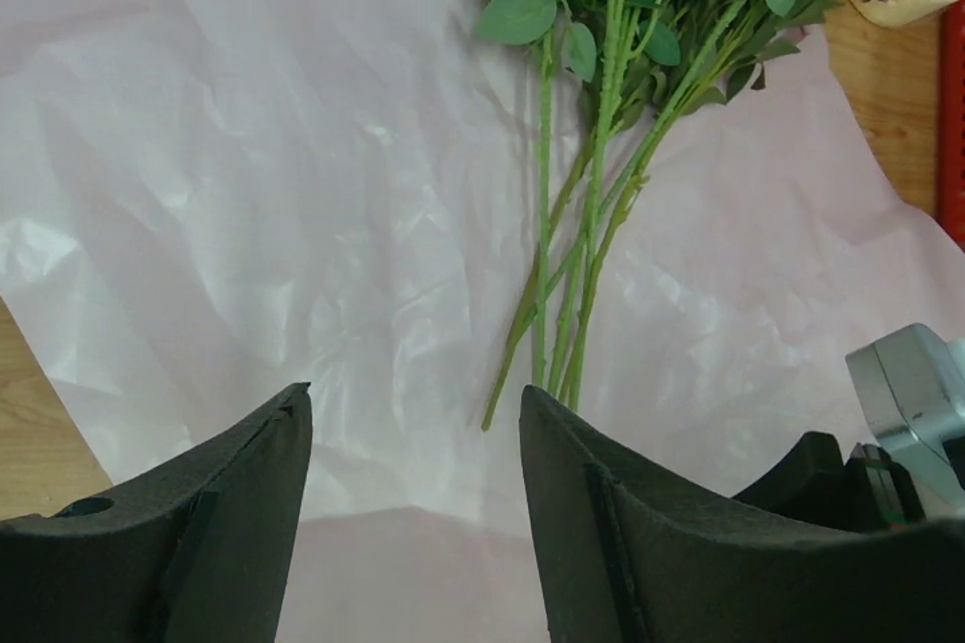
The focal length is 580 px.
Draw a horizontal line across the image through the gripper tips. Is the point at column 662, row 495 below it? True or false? True.
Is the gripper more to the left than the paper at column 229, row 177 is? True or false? False.
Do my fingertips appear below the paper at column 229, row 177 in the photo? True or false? True.
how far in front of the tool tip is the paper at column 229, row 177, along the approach ~0.162 m.
